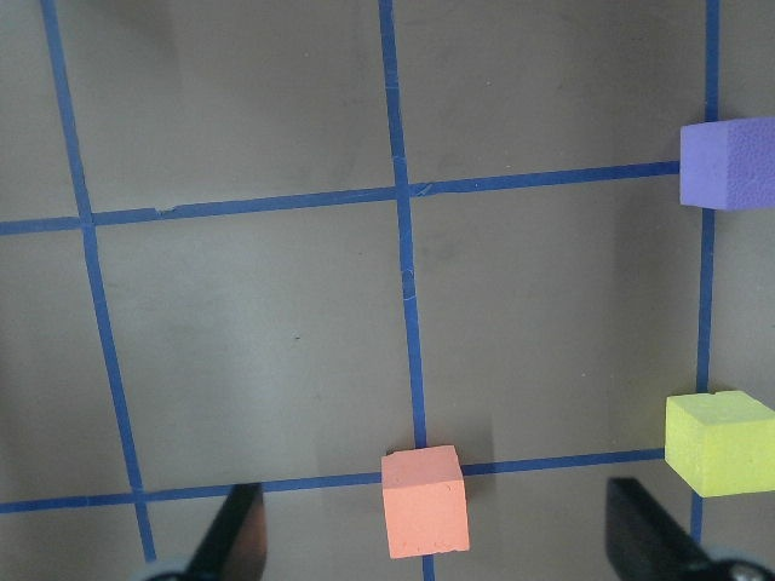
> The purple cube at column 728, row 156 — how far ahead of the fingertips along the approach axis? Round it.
22 cm
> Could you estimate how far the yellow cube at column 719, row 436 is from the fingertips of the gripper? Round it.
35 cm
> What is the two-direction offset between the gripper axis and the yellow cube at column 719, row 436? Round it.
Right 23 cm / down 8 cm
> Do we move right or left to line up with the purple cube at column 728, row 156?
Right
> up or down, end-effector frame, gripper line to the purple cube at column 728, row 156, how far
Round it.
Up 12 cm
